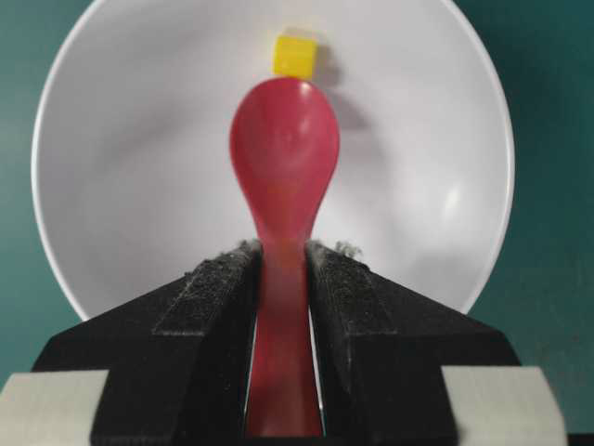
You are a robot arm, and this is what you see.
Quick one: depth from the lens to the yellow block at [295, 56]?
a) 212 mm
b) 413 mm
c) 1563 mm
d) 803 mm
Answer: a)
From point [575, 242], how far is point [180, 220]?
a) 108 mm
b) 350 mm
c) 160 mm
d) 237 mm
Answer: c)
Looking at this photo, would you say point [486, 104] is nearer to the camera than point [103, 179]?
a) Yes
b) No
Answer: a)
